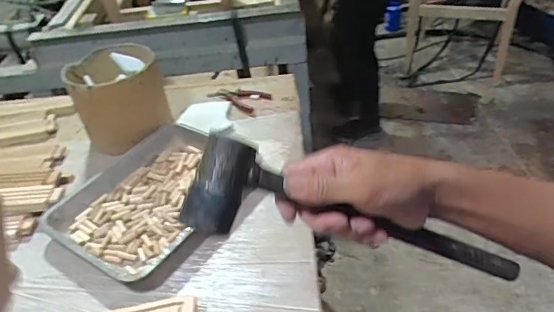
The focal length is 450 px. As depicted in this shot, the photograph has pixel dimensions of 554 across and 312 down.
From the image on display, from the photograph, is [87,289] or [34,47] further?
[34,47]

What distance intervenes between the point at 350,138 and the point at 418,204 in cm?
181.8

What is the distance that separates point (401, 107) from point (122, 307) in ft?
6.422

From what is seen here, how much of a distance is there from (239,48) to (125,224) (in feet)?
2.746

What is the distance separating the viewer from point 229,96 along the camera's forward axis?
1213 mm

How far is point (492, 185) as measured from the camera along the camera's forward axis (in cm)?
39.3

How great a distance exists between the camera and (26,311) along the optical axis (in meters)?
0.760

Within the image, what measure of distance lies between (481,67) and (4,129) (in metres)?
2.384

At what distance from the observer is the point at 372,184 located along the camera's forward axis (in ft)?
1.202

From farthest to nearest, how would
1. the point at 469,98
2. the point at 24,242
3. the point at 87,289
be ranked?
the point at 469,98
the point at 24,242
the point at 87,289

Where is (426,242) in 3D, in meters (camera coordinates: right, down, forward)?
(0.141, 0.082, 0.424)

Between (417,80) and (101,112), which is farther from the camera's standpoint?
(417,80)

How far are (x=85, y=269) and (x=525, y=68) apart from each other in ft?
8.329

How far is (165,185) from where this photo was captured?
0.962 metres

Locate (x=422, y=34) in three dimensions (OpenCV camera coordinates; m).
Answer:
(0.886, -0.738, 2.740)

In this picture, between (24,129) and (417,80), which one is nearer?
(24,129)

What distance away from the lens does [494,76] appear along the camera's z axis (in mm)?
2517

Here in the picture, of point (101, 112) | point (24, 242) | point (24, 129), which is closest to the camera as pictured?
point (24, 242)

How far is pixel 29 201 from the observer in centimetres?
90.8

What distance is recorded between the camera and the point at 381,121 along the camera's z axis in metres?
2.320

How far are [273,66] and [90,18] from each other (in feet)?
2.157

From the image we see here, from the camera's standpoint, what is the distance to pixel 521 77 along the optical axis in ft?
8.072

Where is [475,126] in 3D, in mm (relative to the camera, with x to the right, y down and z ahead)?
(1024, -150, 2321)
